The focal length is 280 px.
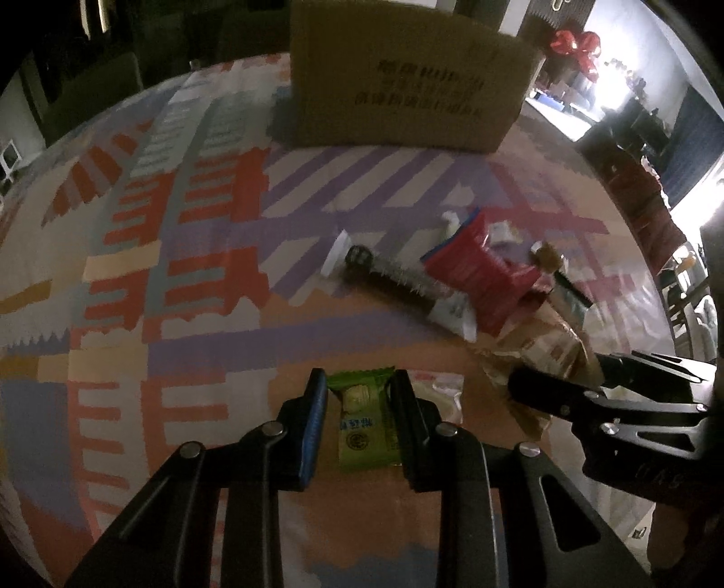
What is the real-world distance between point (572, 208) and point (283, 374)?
373 mm

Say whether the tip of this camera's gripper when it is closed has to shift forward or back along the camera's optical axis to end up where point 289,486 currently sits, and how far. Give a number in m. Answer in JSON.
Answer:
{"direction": "back", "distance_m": 0.067}

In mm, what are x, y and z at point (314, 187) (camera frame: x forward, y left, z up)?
(213, 37, 100)

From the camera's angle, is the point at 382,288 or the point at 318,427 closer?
the point at 318,427

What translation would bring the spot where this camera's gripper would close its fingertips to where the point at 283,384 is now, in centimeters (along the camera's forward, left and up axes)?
(2.2, 4.3, -1.0)

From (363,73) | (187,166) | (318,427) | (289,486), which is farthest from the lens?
(187,166)

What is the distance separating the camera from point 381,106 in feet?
0.660

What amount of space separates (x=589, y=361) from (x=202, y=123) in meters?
0.440

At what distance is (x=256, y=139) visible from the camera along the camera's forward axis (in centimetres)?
23.7

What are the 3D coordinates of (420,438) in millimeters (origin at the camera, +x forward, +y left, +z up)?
(77, -19, -40)

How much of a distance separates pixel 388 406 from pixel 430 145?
0.262 meters

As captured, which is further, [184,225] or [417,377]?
[184,225]

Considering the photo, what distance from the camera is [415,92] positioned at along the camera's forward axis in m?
0.188

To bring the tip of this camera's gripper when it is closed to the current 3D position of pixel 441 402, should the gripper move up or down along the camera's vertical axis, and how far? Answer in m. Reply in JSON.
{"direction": "down", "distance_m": 0.020}

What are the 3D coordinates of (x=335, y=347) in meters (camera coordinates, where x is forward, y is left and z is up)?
(0.165, 0.014, -0.024)

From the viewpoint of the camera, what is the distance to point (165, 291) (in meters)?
0.165

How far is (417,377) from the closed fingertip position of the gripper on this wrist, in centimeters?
4.4

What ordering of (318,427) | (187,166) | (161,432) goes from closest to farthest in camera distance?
(318,427) < (161,432) < (187,166)

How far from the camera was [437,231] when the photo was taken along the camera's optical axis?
20.9 cm

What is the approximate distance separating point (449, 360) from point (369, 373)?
0.071 metres

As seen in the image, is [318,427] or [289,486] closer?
[289,486]

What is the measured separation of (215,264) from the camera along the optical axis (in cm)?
17.7

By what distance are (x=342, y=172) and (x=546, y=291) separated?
197 mm

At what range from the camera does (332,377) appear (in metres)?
0.124

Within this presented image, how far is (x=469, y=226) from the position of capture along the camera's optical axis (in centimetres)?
16.9

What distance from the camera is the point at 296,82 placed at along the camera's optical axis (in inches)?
6.53

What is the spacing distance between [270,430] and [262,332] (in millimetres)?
95
